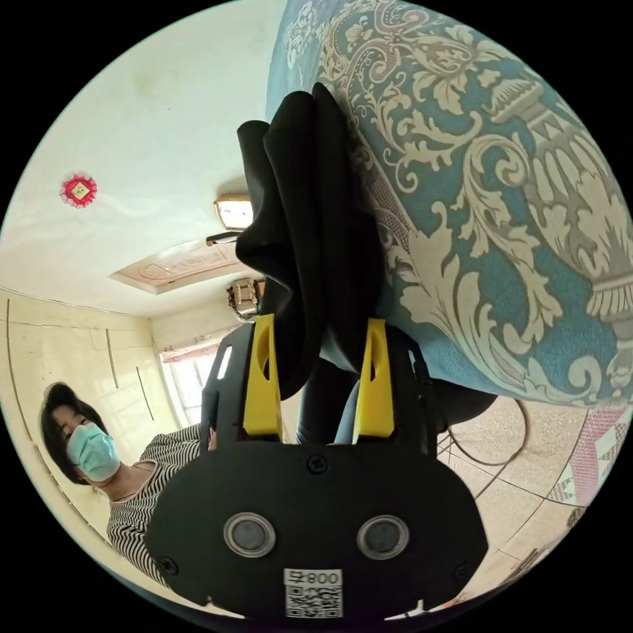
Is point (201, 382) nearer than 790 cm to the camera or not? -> yep
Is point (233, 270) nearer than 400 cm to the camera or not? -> yep
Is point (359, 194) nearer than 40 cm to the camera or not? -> yep
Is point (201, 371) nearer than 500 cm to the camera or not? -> yep
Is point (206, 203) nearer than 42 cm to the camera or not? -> nope
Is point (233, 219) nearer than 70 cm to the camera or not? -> nope
